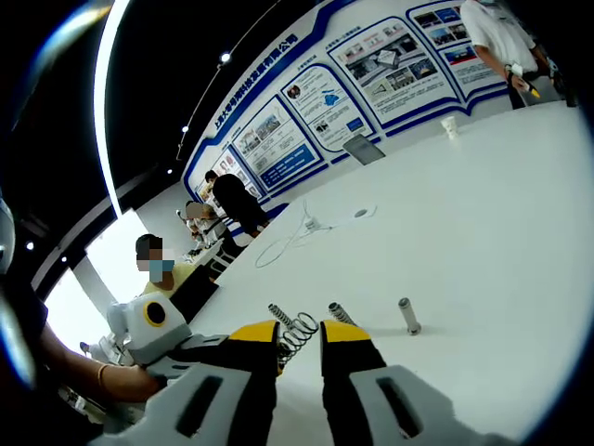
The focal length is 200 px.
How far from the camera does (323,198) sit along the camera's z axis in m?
0.946

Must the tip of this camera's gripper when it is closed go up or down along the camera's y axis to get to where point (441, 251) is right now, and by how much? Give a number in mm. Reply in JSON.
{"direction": "up", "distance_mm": 29}

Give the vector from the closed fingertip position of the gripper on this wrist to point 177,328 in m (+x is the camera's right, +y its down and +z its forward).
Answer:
(-0.132, 0.041, 0.029)

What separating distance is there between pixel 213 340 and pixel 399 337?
0.201 m

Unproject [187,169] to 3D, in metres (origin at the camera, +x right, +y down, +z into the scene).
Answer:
(-2.631, -1.406, 3.862)

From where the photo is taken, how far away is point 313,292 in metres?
0.361

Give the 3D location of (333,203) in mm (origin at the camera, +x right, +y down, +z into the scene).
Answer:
(131, -102, 762)

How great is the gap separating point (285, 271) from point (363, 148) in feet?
3.948

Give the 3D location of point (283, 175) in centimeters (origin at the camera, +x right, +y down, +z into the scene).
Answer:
(-25.0, -80.3, 278.9)

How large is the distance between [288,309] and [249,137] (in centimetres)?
283.8

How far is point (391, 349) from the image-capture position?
6.74 inches

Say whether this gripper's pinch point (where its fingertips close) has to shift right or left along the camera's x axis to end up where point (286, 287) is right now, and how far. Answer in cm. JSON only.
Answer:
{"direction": "left", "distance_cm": 3.7}

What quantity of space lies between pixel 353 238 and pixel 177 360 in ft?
1.357

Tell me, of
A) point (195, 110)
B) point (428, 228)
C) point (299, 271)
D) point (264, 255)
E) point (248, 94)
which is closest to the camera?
point (428, 228)

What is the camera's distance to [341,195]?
801 mm

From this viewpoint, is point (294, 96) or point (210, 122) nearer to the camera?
point (294, 96)

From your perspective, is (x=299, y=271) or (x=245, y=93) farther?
(x=245, y=93)

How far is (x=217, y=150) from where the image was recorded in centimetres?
305.7

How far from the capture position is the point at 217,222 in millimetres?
2614

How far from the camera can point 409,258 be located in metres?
0.274

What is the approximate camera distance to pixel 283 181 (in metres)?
2.856

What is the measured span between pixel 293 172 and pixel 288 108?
0.914m

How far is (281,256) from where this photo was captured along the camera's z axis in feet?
2.004

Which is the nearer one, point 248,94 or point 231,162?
point 248,94

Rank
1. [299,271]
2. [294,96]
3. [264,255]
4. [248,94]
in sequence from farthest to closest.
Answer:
[248,94], [294,96], [264,255], [299,271]

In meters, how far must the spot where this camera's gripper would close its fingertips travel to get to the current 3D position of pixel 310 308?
0.212

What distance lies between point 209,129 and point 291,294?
11.460 feet
